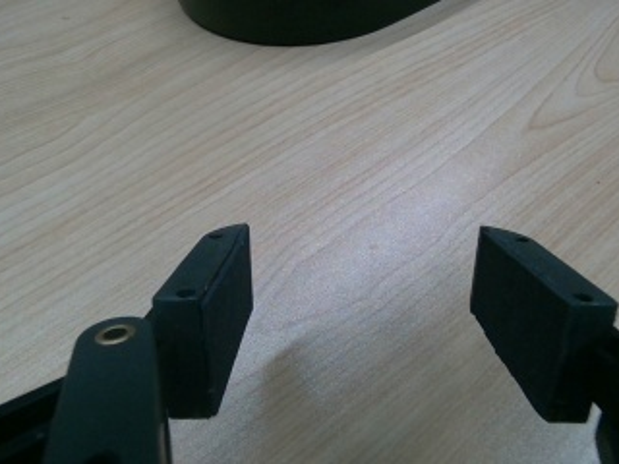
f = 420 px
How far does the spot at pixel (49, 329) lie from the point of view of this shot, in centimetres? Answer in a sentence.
From where the picture was taken, the spot at pixel (49, 329) is about 13.1cm away.
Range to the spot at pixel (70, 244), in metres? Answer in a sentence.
The spot at pixel (70, 244) appears at a camera distance of 0.149m.
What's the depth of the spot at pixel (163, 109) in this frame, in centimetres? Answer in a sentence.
The distance between the lens and the spot at pixel (163, 109) is 18.7cm.
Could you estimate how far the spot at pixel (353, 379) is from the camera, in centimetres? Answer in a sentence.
In camera coordinates, the spot at pixel (353, 379) has a depth of 11.4cm.
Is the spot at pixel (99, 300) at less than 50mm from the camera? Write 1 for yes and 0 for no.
0
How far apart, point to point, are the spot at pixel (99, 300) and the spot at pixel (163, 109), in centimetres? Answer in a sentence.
The actual distance between the spot at pixel (99, 300) and the spot at pixel (163, 109) is close to 9.2cm.
